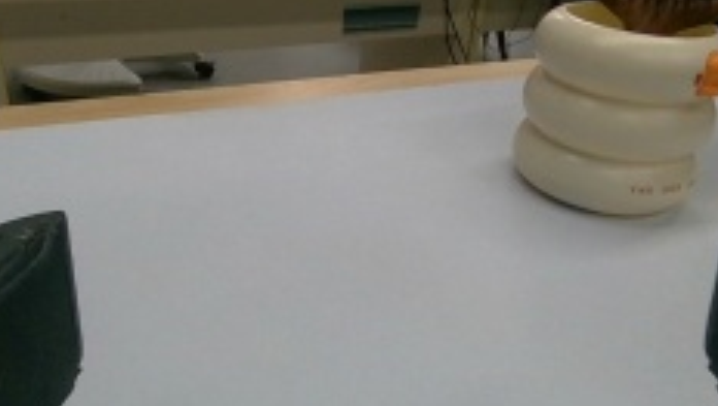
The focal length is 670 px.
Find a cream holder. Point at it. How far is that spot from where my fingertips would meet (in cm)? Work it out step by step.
Where the fingertips would meet: at (377, 240), depth ≈ 11.4 cm
Cream holder: at (620, 88), depth ≈ 33.0 cm
Ahead = object depth − fingertip depth = 33.0 − 11.4 = 21.6 cm
Right of the fingertips ≈ 13.9 cm
Down from the fingertips ≈ -6.0 cm
Straight-line distance = √(ahead² + right² + down²) = √(21.6² + 13.9² + (-6.0)²) = 26.4 cm
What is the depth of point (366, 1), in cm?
163.7
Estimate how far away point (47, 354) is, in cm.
8.3
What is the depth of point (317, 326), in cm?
27.4
